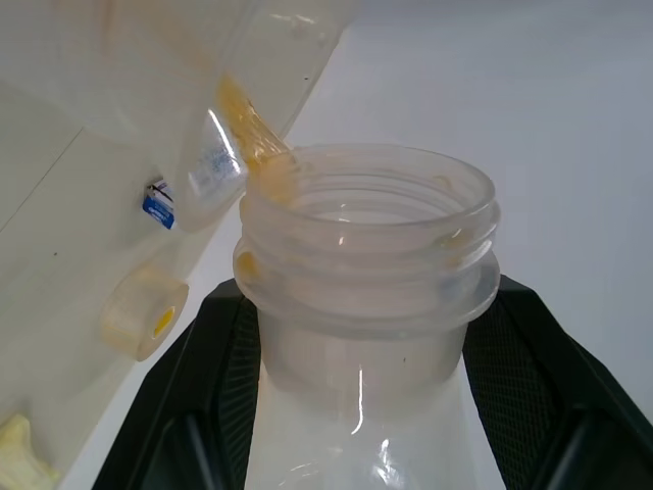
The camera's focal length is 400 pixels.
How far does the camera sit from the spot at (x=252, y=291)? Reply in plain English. The spot at (x=252, y=291) is at a depth of 3.0 in.
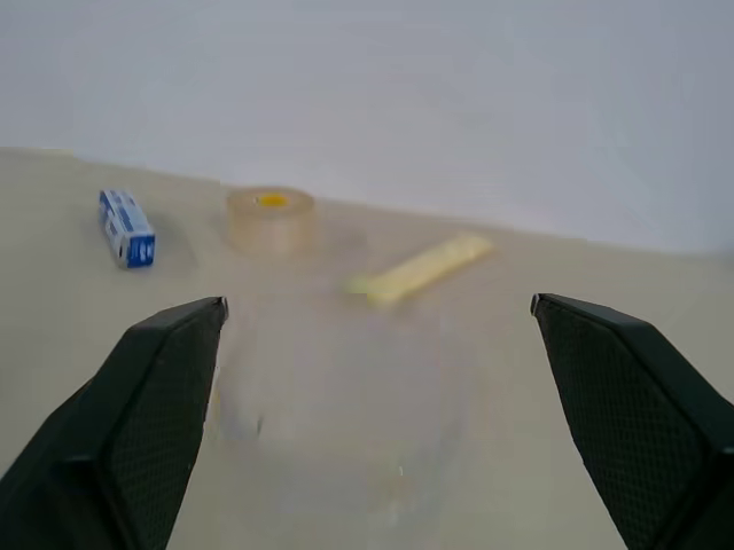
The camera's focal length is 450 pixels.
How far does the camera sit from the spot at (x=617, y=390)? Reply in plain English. The spot at (x=617, y=390) is at a depth of 2.8 in.
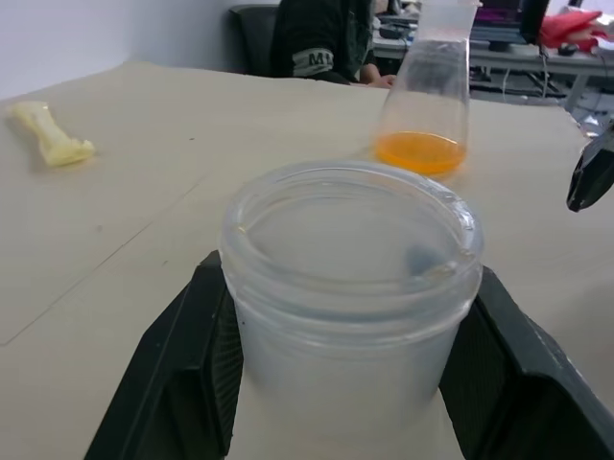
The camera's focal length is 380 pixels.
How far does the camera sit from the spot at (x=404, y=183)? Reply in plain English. The spot at (x=404, y=183) is at a depth of 3.4 in.
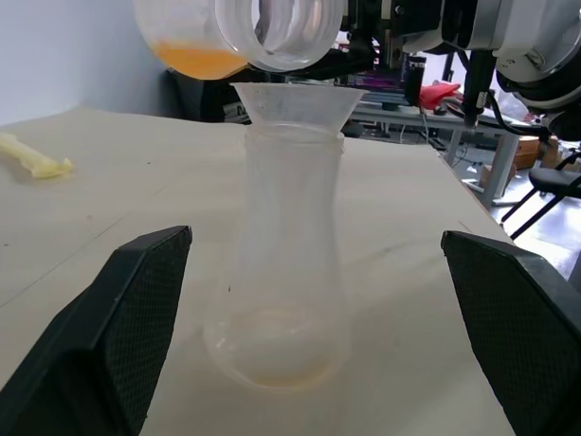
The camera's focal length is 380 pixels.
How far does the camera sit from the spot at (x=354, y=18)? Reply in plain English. The spot at (x=354, y=18) is at a depth of 7.9 in.
